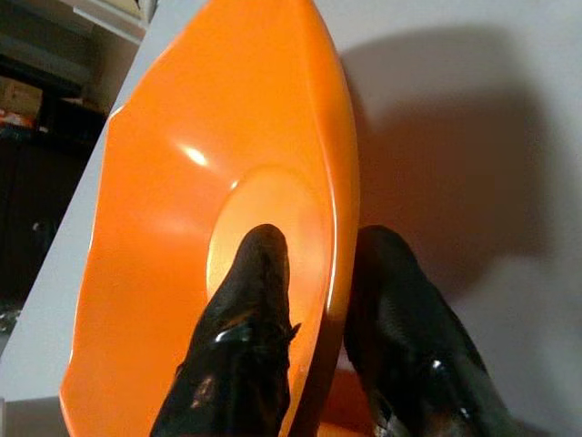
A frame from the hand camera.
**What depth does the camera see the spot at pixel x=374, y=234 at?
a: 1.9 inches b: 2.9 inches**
b: 2.9 inches

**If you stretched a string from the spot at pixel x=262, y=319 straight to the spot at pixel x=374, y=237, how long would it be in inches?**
1.1 inches.

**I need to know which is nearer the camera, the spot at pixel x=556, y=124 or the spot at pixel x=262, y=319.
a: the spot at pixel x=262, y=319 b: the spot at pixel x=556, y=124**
a: the spot at pixel x=262, y=319

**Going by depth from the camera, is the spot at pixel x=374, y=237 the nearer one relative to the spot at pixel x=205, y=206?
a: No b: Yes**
b: Yes

